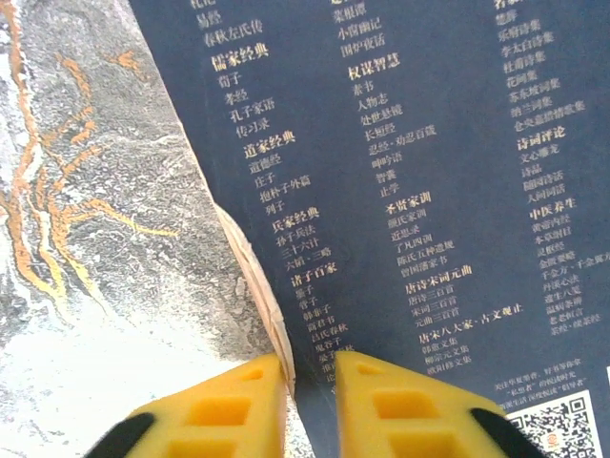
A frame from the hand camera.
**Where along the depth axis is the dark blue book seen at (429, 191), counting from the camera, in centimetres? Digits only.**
8.3

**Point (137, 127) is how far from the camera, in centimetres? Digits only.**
8.5

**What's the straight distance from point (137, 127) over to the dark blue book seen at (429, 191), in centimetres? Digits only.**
6.8

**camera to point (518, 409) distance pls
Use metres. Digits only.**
0.099

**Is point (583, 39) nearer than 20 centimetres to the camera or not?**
Yep

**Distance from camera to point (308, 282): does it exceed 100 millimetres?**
Nope

